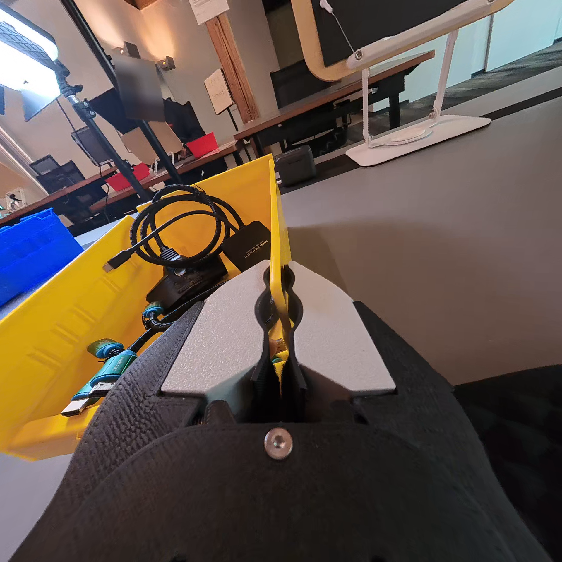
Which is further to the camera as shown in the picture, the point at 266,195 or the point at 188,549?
the point at 266,195

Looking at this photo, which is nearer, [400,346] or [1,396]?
[400,346]

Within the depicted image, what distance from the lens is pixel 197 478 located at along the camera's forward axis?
0.04 metres

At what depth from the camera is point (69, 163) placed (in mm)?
2531

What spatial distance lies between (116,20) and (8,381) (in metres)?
6.27

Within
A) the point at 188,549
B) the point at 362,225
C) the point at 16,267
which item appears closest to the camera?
the point at 188,549

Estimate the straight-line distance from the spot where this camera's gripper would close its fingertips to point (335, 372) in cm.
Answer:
8.5

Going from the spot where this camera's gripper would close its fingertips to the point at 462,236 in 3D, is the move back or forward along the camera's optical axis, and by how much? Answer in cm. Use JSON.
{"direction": "forward", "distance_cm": 8.2}

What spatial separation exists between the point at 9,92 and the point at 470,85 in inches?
272.60

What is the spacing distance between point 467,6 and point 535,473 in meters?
0.56

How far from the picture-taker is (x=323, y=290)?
101 millimetres

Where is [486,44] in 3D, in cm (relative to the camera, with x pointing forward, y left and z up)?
(342.8, -298.1, 344.5)

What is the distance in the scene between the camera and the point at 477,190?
273mm

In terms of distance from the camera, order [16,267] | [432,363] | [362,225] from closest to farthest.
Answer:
[432,363] < [362,225] < [16,267]

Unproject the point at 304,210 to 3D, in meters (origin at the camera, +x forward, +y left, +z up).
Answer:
(0.391, -0.040, 0.116)

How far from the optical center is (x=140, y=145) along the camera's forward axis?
1609mm

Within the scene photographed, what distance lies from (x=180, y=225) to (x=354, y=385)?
1.090 feet

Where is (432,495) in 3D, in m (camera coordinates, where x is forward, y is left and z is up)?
(0.042, -0.027, -0.038)

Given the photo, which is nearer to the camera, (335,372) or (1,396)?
(335,372)

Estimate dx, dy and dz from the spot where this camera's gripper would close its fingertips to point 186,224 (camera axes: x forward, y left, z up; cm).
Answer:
(19.0, 13.3, 7.0)

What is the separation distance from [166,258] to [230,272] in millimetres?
73

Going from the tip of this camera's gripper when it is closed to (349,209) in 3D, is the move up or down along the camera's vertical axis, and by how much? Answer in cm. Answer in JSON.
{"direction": "up", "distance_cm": 9.5}

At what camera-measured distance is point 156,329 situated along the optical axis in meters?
0.22

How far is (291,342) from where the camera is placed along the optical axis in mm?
76

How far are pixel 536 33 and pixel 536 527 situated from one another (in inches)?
238.71

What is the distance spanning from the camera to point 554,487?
0.09m

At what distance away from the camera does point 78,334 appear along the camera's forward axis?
0.680 feet
